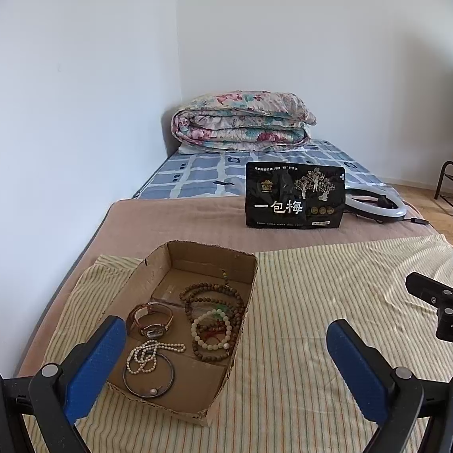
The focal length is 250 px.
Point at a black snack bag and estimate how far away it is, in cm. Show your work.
Pixel: (298, 196)
Edges: (294, 228), (296, 163)
Size in the image = √((296 - 294)² + (228 - 163)²) = 65 px
Actual size ≈ 14.8 cm
Distance = focal length · actual size / size in the image = 250 · 14.8 / 65 = 56.9 cm
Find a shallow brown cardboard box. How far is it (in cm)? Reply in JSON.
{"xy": [175, 265], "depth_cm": 44.1}
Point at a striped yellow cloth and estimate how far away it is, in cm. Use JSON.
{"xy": [287, 432], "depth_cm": 21.7}
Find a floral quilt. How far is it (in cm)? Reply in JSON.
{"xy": [235, 120], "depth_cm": 111.2}
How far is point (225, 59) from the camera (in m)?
1.26
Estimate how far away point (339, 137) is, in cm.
153.4
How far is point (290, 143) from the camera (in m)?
1.17
